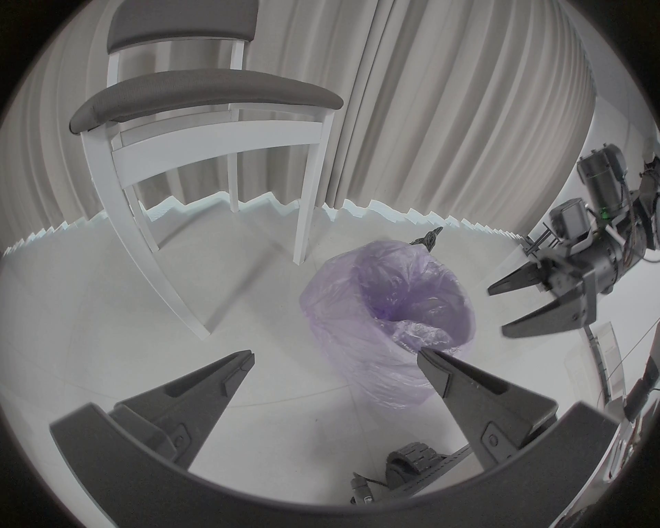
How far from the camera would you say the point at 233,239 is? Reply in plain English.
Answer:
The depth of the point at 233,239 is 0.57 m.
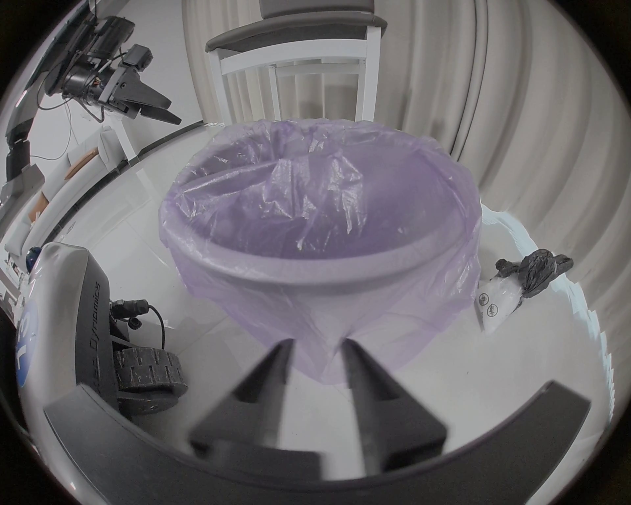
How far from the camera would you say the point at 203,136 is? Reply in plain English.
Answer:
The depth of the point at 203,136 is 1.39 m.
